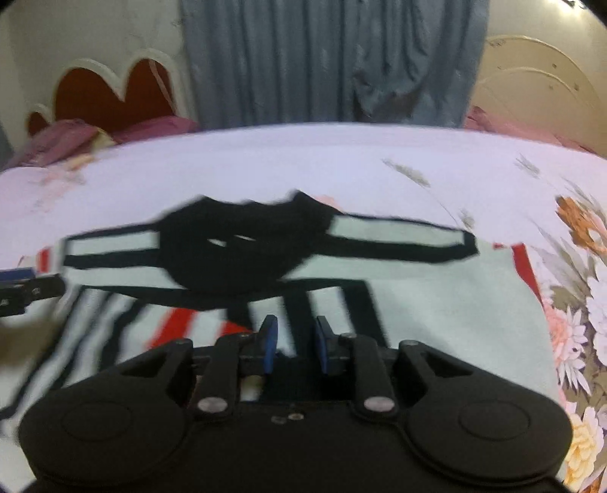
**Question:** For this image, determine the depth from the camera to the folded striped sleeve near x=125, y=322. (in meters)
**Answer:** 0.168 m.

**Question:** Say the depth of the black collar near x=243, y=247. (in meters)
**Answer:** 0.219 m.

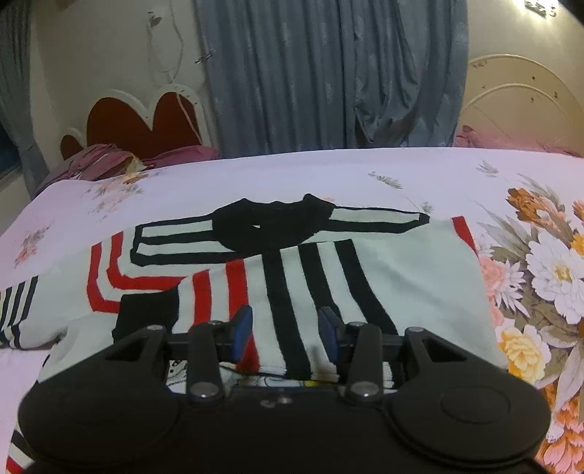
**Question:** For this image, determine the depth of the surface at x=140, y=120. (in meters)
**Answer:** 1.510 m.

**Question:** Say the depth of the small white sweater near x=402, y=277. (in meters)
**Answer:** 0.235 m.

